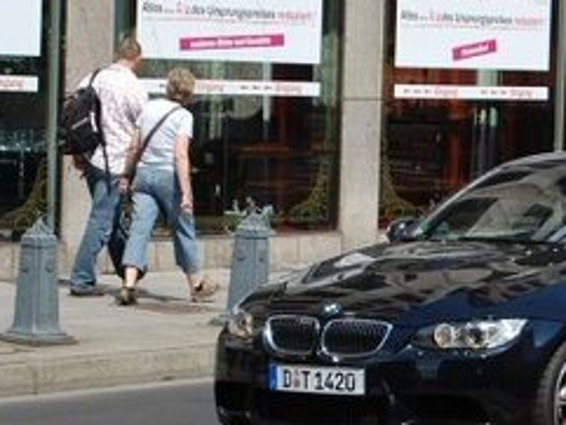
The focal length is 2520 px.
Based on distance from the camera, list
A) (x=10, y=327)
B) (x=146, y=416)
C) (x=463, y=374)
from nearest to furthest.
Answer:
(x=463, y=374) < (x=146, y=416) < (x=10, y=327)

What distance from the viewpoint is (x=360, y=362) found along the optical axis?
11.2 metres

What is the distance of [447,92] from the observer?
81.3 ft

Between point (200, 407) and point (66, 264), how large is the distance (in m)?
6.96

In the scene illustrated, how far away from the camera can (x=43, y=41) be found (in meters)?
21.5

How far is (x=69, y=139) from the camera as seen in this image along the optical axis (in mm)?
19439

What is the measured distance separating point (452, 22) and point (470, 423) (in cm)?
1373

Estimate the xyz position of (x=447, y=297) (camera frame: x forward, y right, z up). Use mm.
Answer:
(11339, 740, -381)

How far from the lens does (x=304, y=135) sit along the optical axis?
2366 centimetres

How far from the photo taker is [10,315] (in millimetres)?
18416

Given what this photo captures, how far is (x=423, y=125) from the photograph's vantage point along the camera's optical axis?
24747 mm

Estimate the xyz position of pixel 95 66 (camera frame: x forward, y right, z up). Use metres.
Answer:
(21.67, -1.60, 1.24)

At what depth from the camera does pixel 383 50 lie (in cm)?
2414

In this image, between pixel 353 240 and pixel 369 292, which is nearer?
pixel 369 292

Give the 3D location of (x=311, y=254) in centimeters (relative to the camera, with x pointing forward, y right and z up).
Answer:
(2369, 26, -40)

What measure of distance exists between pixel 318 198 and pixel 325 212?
0.60ft

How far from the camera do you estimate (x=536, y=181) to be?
13.0m

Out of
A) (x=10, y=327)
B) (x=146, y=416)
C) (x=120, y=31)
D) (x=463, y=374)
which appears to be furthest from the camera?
(x=120, y=31)

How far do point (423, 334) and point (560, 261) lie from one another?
3.25 feet

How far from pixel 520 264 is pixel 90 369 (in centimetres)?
483

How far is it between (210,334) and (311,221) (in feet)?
21.0

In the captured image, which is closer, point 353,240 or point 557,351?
point 557,351

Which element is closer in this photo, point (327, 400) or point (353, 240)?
point (327, 400)
